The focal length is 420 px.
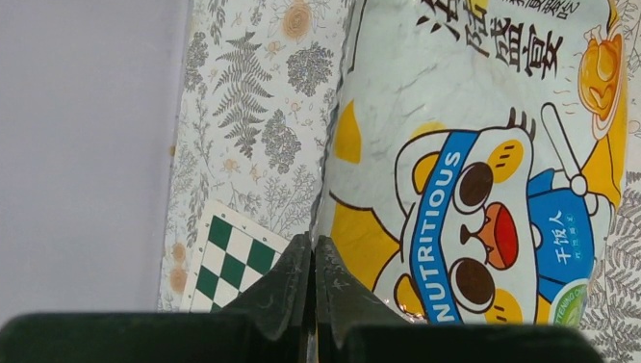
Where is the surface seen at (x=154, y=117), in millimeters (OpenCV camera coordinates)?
(-235, -89, 585)

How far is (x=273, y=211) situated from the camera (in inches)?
19.59

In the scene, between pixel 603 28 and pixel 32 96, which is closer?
pixel 603 28

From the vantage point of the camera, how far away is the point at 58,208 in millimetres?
491

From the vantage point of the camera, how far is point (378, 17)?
16.0 cm

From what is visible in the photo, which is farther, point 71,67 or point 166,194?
point 166,194

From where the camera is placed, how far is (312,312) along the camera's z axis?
101mm

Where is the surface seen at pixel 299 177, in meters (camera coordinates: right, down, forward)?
(-0.024, -0.004, 0.477)

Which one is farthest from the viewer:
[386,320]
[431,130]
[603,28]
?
[603,28]

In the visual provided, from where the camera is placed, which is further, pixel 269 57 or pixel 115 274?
pixel 115 274

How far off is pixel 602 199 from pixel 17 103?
53.2 cm

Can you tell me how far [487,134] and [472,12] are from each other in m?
0.053

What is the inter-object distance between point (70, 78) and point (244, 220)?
26.1 centimetres

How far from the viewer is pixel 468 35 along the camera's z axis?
0.573ft

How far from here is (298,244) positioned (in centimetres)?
13.4

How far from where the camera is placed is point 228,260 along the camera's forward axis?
21.09 inches

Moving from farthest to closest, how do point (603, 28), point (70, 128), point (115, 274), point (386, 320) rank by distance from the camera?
1. point (115, 274)
2. point (70, 128)
3. point (603, 28)
4. point (386, 320)

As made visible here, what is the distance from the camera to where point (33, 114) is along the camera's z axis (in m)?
0.451

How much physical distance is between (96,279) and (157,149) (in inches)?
7.71

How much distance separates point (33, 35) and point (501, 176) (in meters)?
0.486

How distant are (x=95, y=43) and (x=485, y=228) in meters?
0.496

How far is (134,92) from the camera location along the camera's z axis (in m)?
0.552

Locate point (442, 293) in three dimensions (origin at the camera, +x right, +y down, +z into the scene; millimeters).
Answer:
(55, 51, 186)
